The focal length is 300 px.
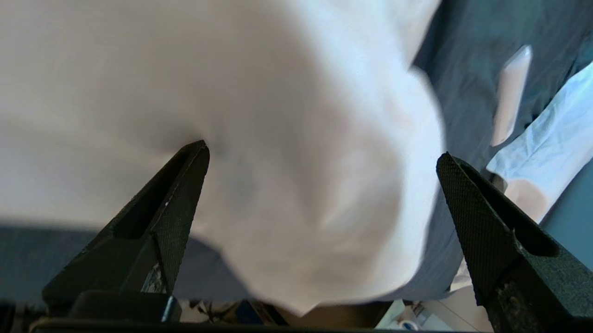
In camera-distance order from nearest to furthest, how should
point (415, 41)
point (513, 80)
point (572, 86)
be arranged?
point (415, 41), point (513, 80), point (572, 86)

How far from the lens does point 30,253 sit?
13.8 cm

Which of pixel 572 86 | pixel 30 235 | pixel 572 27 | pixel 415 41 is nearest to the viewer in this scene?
pixel 30 235

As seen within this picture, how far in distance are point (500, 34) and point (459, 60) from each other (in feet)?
0.293

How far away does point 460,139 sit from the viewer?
0.395 metres

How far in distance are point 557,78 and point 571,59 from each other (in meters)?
0.070

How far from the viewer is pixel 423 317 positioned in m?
1.081

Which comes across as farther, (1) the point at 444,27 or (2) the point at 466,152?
(2) the point at 466,152

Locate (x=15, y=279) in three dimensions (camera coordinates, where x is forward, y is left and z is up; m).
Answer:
(0.144, 0.134, -0.054)

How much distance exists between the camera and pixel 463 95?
0.344m

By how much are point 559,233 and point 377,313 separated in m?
0.630

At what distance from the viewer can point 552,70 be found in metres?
0.586

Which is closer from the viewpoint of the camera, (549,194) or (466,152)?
(466,152)

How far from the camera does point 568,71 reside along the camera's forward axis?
0.694 meters

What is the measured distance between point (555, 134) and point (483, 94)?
41.1cm

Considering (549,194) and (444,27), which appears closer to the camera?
(444,27)

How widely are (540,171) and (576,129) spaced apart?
18.7 cm

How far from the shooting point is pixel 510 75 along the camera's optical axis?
0.412 metres

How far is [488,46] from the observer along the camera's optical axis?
0.323 m

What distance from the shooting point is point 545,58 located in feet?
1.718

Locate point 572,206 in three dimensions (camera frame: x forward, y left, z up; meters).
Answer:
(0.951, -0.882, -0.127)

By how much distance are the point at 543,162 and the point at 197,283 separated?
0.697 meters

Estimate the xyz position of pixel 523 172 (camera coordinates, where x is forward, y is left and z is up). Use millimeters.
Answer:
(572, -436, -12)
